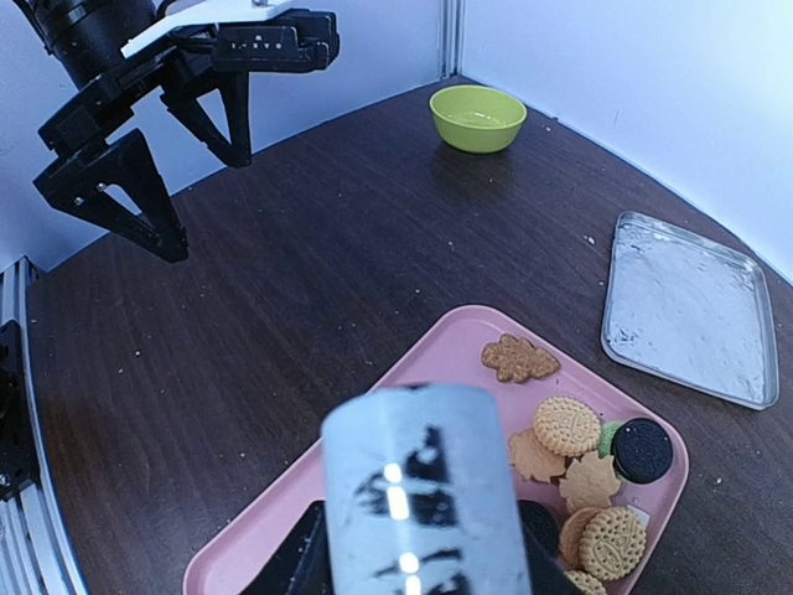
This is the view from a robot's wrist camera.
<question>Q: in the end effector's frame, how should the end effector translate to align with the pink tray at (x=232, y=558)? (Unit: centimetres) Round it.</question>
<answer>Left by 11 centimetres, then down by 15 centimetres</answer>
<question>Q: in the end effector's frame, how should the end effector translate to align with the green bowl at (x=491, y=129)? (Unit: centimetres) Round it.</question>
<answer>Right by 9 centimetres, then up by 8 centimetres</answer>
<question>Hey, is the metal tray at (x=689, y=319) within 26 centimetres of your fingertips right now? Yes or no?</question>
<answer>No</answer>
<question>How far to go forward till I'm level with the green bowl? (Unit: centimetres) Round it.</question>
<answer>Around 39 centimetres</answer>
<question>how far ahead along the gripper direction is the pink tray at (x=232, y=558)
(Unit: centimetres) Round it.</question>
<answer>Around 7 centimetres</answer>
